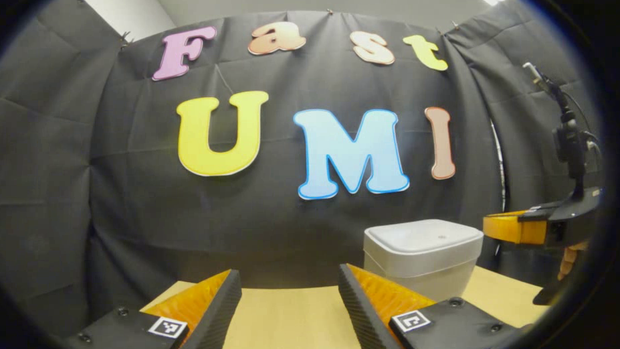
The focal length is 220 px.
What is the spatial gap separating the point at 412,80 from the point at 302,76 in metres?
0.523

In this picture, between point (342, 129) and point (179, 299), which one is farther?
point (342, 129)

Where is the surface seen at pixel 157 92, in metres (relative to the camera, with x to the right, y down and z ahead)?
(-0.647, -0.414, 0.692)

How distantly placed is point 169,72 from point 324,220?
3.290 ft

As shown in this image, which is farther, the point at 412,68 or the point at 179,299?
the point at 412,68

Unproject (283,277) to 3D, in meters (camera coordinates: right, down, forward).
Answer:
(-0.084, 0.427, 0.694)

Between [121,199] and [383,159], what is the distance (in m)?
1.057

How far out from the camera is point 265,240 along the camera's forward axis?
27.14 inches

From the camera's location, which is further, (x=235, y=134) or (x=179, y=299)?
(x=235, y=134)

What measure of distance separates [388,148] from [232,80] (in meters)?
0.683

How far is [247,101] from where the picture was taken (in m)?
0.726

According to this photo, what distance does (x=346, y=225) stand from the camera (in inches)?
28.66

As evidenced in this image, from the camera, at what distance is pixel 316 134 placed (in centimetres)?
72.9

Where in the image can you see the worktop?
(291, 343)

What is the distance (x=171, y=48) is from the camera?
0.743 meters

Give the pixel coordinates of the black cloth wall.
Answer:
(57,197)

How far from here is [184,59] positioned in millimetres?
745

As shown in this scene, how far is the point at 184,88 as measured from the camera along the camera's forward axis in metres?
0.713

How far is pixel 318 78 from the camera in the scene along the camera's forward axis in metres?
0.788
